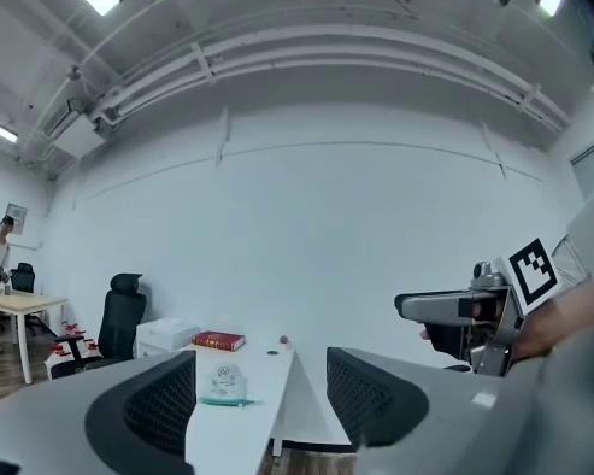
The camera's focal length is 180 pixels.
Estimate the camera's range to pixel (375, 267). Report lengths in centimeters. 107.4 centimeters.
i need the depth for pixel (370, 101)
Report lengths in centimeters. 144.3 centimeters.
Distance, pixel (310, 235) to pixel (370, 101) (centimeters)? 136.6 centimeters.
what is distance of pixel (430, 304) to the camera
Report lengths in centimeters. 18.0 centimeters.
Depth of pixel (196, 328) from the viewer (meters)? 1.009 meters.
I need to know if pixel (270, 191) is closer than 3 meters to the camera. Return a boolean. True
